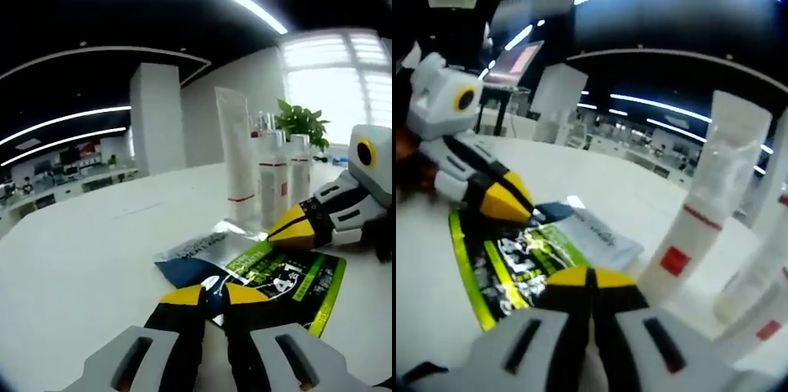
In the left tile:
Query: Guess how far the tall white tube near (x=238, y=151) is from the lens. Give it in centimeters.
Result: 21.6 cm.
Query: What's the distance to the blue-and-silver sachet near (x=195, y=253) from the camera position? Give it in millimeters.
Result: 172 mm.
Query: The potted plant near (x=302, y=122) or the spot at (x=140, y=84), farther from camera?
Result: The spot at (x=140, y=84).
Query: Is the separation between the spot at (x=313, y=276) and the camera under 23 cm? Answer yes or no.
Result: Yes.
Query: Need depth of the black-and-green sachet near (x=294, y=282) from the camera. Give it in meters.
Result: 0.109 m.
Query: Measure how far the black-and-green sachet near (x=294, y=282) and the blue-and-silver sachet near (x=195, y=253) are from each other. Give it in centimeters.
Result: 10.0 cm.
